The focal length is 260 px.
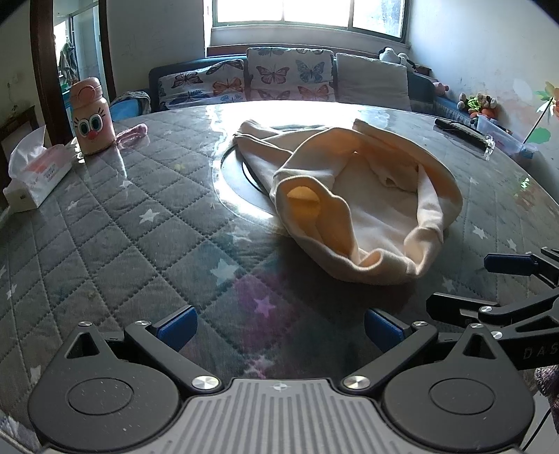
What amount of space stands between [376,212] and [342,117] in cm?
34.8

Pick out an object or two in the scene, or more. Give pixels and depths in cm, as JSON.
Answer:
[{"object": "pink cartoon-face plastic bottle", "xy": [91, 117], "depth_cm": 33.5}, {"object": "grey quilted star-patterned table cover", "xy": [115, 244], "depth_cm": 22.2}, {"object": "crumpled cream fabric garment", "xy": [363, 202], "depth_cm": 27.1}]

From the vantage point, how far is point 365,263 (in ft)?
0.572

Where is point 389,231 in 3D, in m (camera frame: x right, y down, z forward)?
(0.102, -0.014, 0.233)

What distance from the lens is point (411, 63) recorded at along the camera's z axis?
5.329 ft

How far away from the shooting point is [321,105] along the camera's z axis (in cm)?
56.8

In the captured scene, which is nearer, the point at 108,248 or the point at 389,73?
the point at 108,248

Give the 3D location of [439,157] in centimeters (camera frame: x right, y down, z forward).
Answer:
(29.2, -16.3, 39.7)

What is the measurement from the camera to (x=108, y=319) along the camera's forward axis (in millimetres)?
165

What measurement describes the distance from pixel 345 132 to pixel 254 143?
0.414 feet

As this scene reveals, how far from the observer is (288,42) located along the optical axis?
1.925 metres

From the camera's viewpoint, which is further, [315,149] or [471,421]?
[315,149]

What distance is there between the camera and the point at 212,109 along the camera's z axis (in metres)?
0.532

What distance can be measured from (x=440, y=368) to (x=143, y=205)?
0.302 metres

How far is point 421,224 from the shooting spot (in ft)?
0.633

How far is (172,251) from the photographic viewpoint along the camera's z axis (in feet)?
0.717

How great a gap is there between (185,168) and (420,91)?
2.193 m
